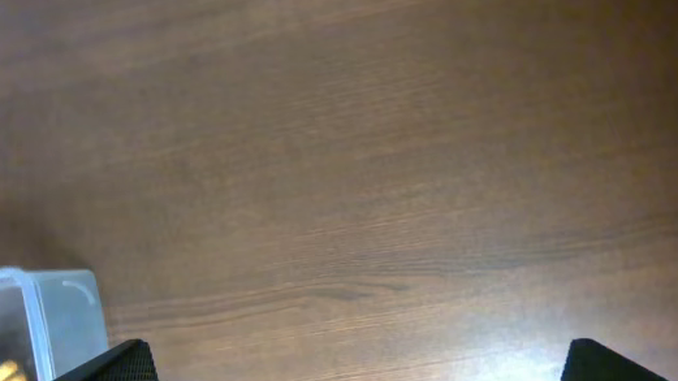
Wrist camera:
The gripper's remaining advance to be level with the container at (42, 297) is 20.4 centimetres.
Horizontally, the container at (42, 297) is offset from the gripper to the left.
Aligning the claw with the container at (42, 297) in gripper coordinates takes 25.3 centimetres left and 13.6 centimetres down.
